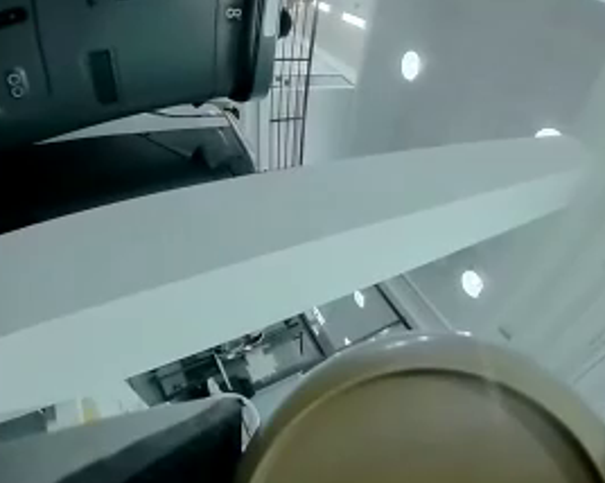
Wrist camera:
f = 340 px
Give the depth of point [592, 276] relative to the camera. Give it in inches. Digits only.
54.7

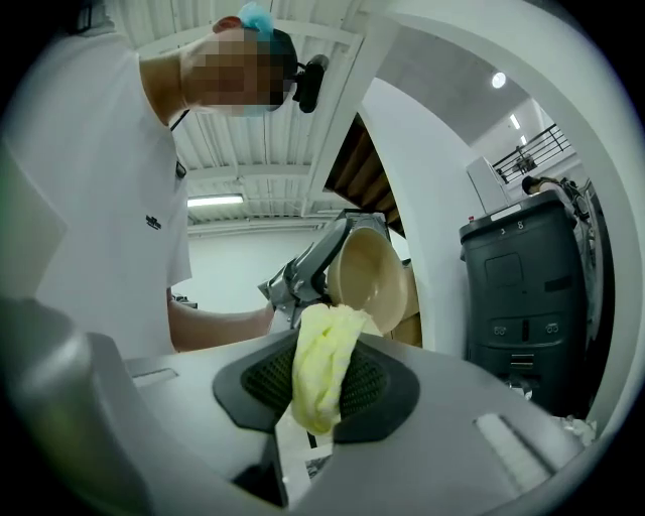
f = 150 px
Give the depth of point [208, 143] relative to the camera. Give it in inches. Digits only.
54.0

